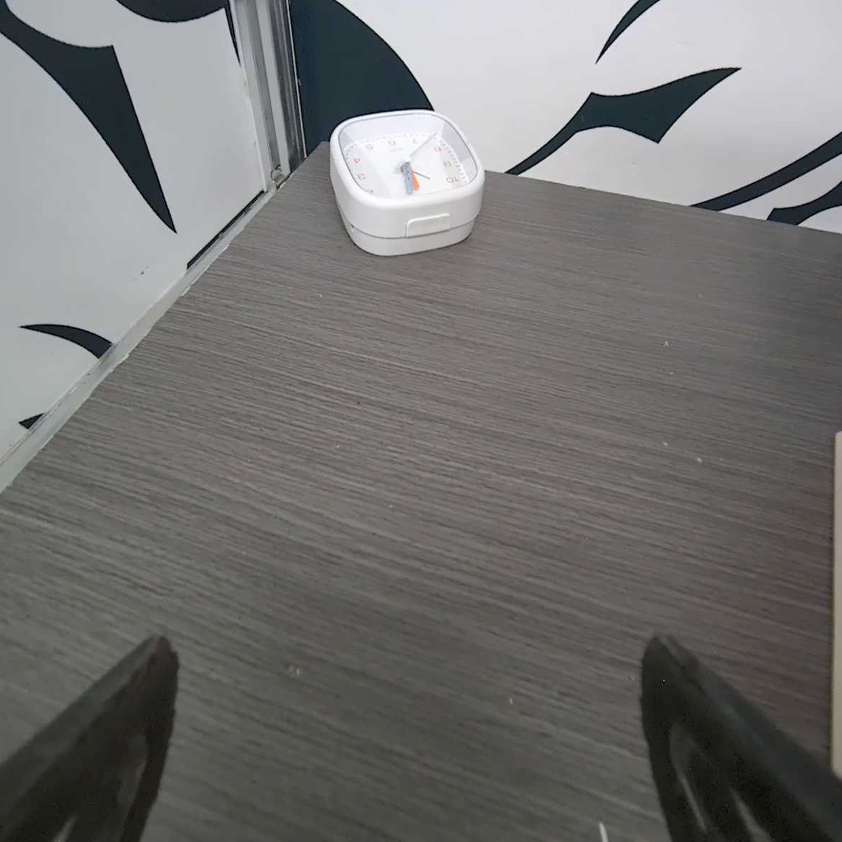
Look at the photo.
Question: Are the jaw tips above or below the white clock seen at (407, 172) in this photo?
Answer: below

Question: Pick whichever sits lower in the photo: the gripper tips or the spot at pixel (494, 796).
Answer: the spot at pixel (494, 796)

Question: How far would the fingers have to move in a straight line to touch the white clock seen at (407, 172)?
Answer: 27.9 centimetres

